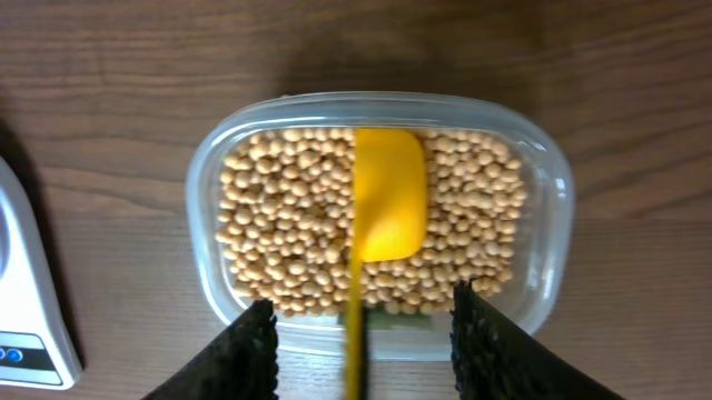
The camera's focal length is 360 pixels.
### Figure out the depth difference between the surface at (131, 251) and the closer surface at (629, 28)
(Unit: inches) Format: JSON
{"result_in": 2.8}

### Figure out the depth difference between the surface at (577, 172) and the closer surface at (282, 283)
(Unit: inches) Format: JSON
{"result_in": 1.2}

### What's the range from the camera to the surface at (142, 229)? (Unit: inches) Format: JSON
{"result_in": 9.7}

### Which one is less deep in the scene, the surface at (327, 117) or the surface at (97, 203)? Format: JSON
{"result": "surface at (327, 117)"}

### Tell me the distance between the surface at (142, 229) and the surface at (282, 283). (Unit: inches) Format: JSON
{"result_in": 5.2}

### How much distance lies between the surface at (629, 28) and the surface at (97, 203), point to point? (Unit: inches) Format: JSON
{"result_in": 13.1}

